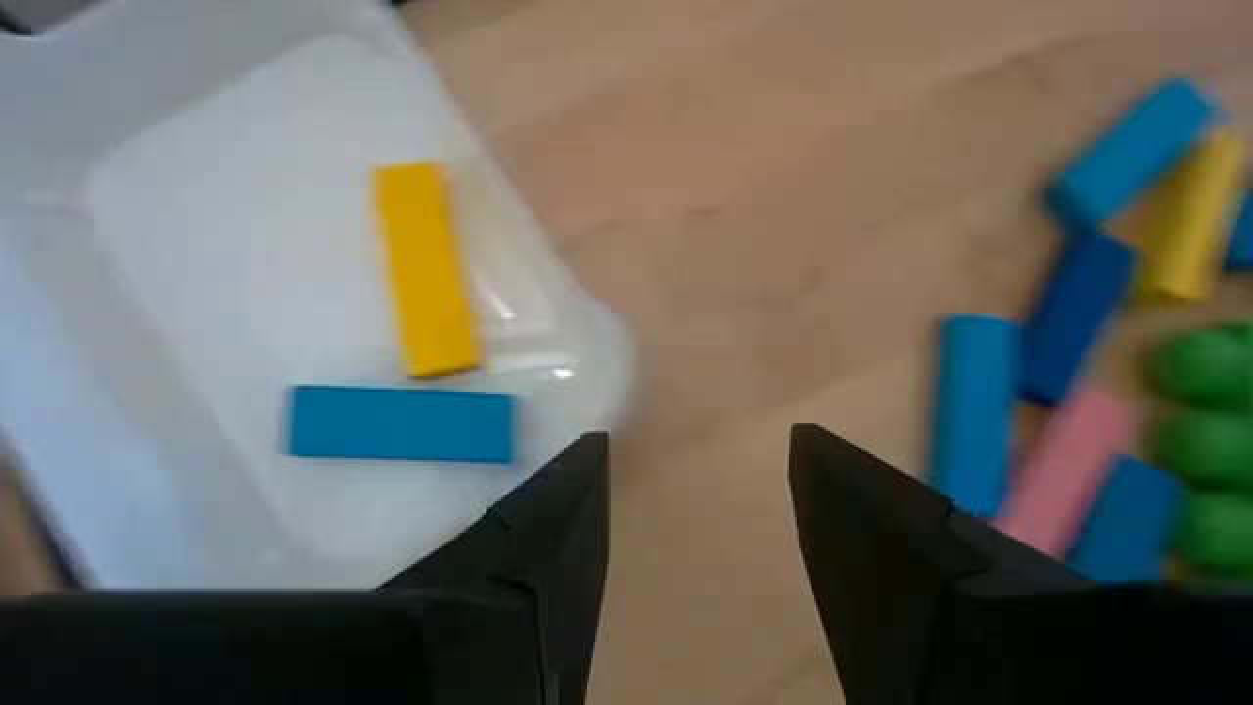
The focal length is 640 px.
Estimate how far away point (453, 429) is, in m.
0.217
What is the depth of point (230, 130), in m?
0.238
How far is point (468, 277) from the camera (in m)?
0.241
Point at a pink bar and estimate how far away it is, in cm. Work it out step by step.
Location: (1060, 478)
Opposite edges: (1033, 451), (1100, 486)
Apparent span = √((1100 - 1033)² + (486 - 451)²) = 76 px
Physical span ≈ 3.0 cm
Depth = focal length · physical span / apparent span = 640 · 3.0 / 76 = 25.3 cm
